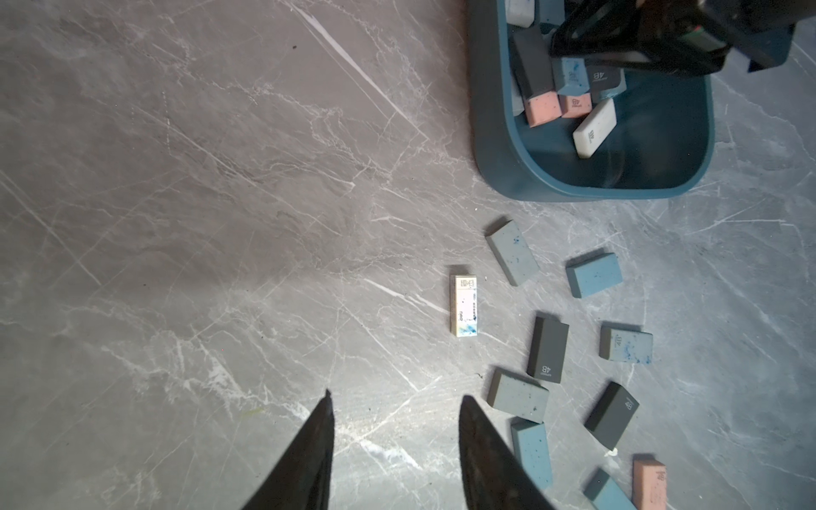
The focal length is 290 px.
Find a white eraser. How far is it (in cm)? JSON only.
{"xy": [465, 306], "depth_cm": 21.2}
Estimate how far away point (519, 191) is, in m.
0.207
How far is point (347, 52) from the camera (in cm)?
21.8
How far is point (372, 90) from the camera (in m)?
0.220
